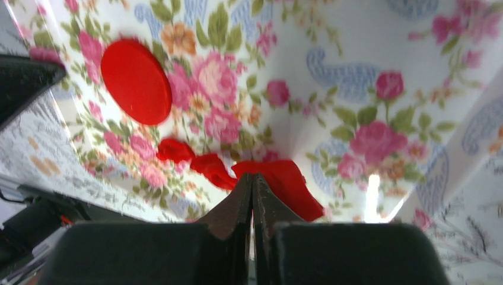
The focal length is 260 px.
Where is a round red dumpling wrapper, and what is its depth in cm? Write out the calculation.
Location: (137, 83)
Endpoints: (111, 44), (162, 120)
Span in the image = sqrt((162 - 111)^2 + (120 - 44)^2) = 92 px
Real span ≈ 5.9 cm
Distance from the camera = focal length * real span / span in the image = 260 * 5.9 / 92 = 16.7 cm
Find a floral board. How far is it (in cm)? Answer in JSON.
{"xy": [341, 85], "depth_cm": 12.3}
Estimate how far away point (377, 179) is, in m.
0.143
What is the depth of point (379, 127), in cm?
12.7
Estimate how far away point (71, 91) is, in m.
0.227
